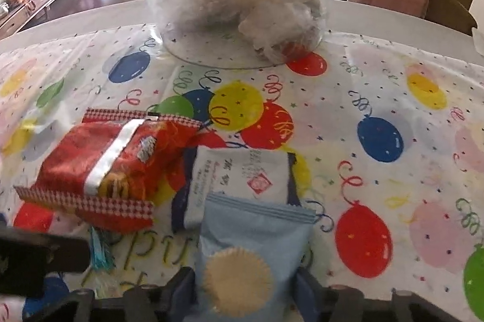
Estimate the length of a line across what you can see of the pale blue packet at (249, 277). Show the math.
Actual size: about 4.4 cm
Endpoints: (196, 267), (289, 285)
Size in the image = sqrt((289 - 196)^2 + (285 - 267)^2) = 95 px
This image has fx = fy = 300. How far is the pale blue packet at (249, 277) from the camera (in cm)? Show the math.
Depth = focal length * actual size / size in the image = 300 * 4.4 / 95 = 13.9 cm
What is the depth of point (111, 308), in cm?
8.4
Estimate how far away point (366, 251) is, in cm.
17.3
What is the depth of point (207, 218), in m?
0.150
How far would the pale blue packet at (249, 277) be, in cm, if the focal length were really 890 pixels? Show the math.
Depth = focal length * actual size / size in the image = 890 * 4.4 / 95 = 41.2 cm
